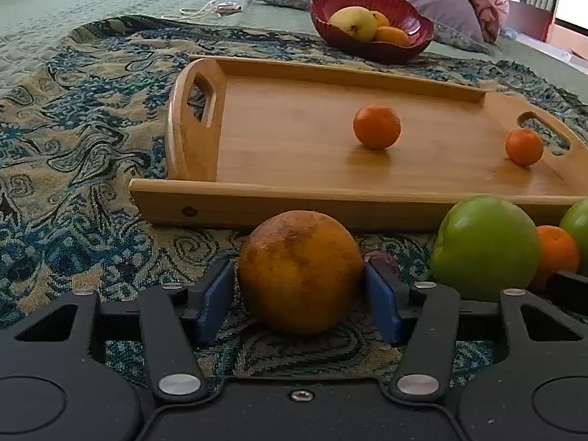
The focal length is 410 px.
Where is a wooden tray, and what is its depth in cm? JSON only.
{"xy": [274, 146], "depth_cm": 28.8}
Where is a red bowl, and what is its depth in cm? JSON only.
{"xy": [329, 0], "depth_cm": 69.2}
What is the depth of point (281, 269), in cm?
14.5
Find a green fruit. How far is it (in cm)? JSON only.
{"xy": [486, 249], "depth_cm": 16.7}
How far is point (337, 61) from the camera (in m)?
0.540
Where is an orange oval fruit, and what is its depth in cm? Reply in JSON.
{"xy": [377, 123], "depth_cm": 28.9}
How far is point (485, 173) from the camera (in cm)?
29.9
